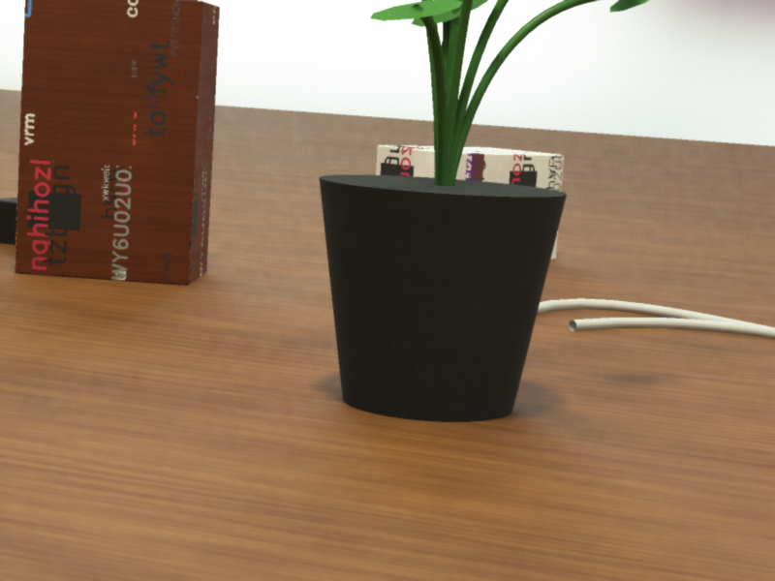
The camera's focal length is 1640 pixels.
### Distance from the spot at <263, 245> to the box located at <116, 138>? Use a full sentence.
Measured in 3D, the distance from the box located at <116, 138> to the spot at <263, 245> is 26.8 centimeters.

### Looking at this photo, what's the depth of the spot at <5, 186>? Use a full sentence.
The scene depth at the spot at <5, 186> is 156.5 centimeters.

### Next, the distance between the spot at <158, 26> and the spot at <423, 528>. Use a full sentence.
distance from the spot at <158, 26> to the spot at <423, 528> is roughly 52.7 centimeters

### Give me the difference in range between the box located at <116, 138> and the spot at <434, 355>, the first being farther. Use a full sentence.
Taking the spot at <434, 355> as the reference, the box located at <116, 138> is farther away by 33.1 centimeters.

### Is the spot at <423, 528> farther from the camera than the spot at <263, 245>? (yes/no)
no

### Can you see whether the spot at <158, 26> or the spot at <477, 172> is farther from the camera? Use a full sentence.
When the spot at <158, 26> and the spot at <477, 172> are compared by camera distance, the farther is the spot at <477, 172>.

